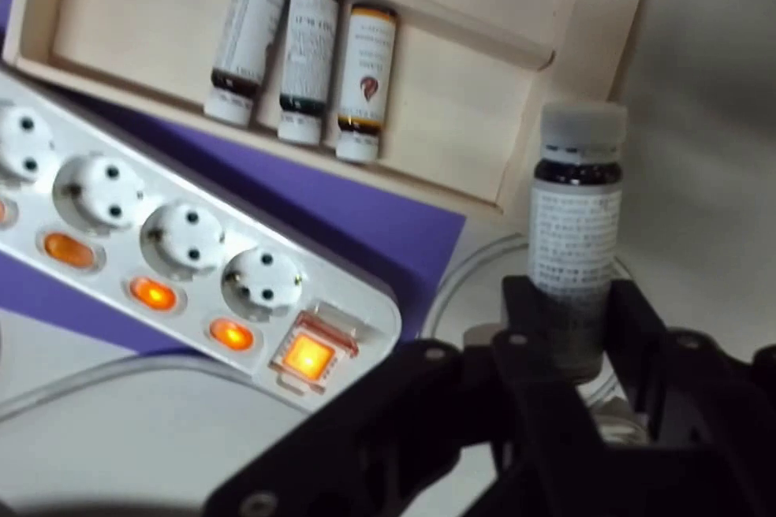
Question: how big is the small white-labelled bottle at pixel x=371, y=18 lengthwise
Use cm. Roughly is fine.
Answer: about 8 cm

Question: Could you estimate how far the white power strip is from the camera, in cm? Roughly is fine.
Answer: about 29 cm

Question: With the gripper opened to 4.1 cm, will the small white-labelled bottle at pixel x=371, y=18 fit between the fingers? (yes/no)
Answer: yes

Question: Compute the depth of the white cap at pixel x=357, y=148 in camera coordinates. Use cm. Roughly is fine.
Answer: about 30 cm

